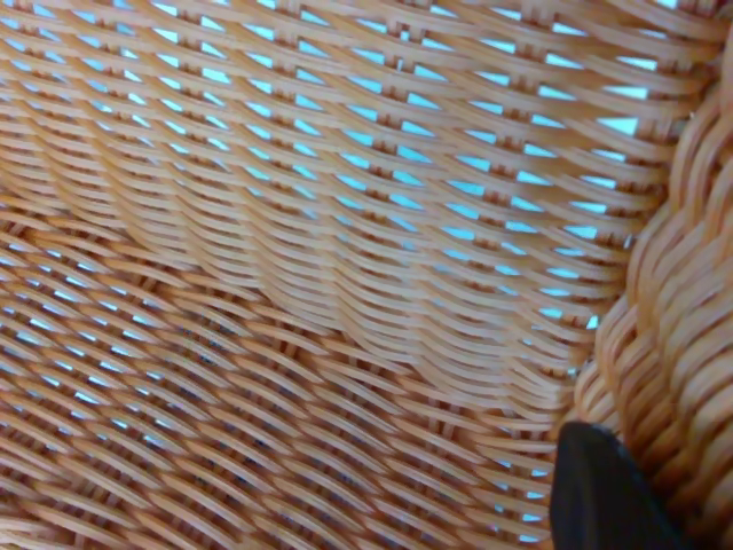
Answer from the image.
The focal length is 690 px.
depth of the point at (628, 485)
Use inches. 3.8in
